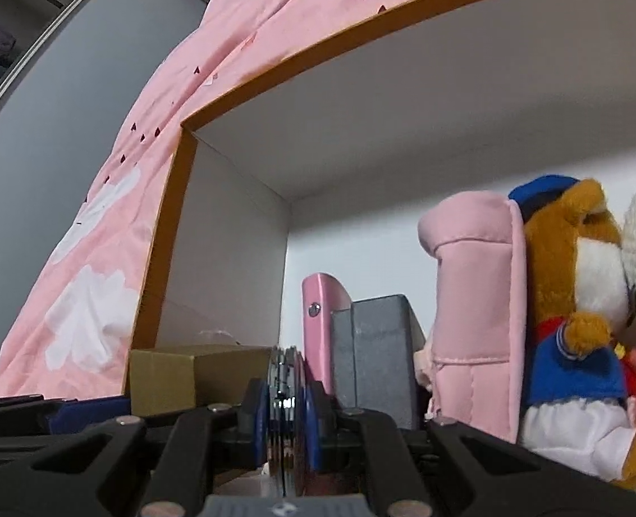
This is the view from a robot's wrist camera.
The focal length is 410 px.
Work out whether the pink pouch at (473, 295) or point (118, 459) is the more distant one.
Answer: pink pouch at (473, 295)
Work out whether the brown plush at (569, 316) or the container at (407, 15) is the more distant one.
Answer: container
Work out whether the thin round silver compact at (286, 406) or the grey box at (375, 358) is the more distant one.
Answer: grey box
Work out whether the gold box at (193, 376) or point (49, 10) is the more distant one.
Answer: point (49, 10)
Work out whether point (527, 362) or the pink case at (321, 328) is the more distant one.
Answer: pink case at (321, 328)
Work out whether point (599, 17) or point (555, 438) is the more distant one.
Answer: point (599, 17)
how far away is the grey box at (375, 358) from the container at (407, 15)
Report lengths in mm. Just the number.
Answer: 157
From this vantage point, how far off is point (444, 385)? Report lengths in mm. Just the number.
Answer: 132
